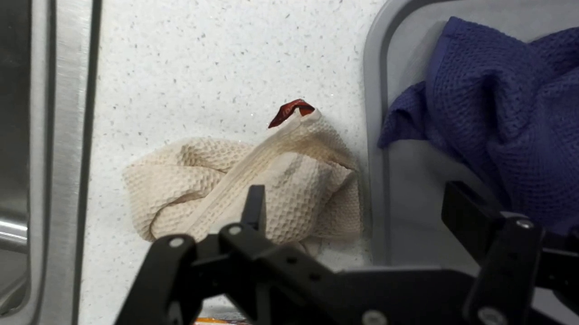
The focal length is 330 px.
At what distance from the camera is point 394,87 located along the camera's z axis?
0.855 feet

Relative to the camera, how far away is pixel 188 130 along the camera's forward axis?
27.2cm

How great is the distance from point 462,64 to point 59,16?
0.283 meters

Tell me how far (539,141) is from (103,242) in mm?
353

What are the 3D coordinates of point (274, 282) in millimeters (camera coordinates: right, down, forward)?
(-5, 34, 90)

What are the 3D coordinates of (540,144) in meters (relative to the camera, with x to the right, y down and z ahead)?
(0.149, -0.009, 0.199)

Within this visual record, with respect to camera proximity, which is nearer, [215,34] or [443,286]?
[443,286]

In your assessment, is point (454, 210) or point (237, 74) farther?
point (237, 74)

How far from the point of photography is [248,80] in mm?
259

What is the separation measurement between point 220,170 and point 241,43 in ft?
0.327

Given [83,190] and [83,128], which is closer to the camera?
[83,128]

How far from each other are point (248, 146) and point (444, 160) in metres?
0.167

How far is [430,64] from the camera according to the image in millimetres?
229

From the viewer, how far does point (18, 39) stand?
366 mm

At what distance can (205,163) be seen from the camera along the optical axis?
0.263 meters

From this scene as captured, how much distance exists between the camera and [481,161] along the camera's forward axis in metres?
0.231

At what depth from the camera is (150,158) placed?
271mm

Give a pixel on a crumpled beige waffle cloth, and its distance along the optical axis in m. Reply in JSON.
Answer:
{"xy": [289, 193], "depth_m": 0.212}
